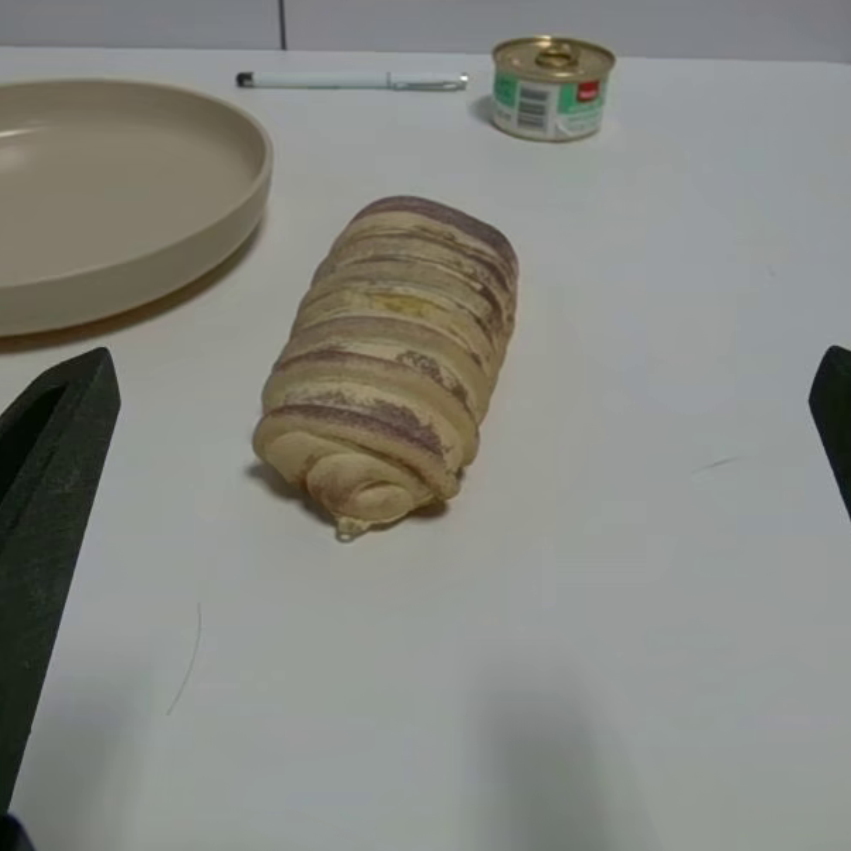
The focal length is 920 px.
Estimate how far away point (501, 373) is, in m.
0.325
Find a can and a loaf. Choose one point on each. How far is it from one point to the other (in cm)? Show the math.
Can: at (553, 69), depth ~ 49.1 cm
Loaf: at (378, 391), depth ~ 24.9 cm
Offset across the image ~ 20.3 cm
Depth offset = 49.1 - 24.9 = 24.2 cm
Total distance = sqrt(offset across the image**2 + depth offset**2) = sqrt(20.3**2 + 24.2**2) = 31.6 cm
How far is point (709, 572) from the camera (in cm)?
25.4
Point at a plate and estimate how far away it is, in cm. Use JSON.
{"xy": [2, 210], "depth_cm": 40.8}
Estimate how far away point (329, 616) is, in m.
0.239
